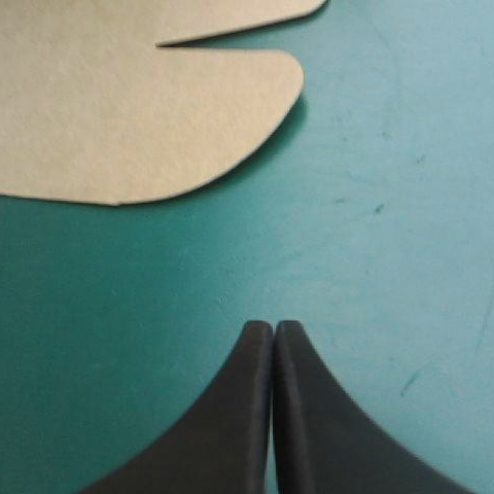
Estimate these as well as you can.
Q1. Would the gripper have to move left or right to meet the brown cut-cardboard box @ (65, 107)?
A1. Left.

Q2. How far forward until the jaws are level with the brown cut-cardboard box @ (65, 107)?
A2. 7.9 inches.

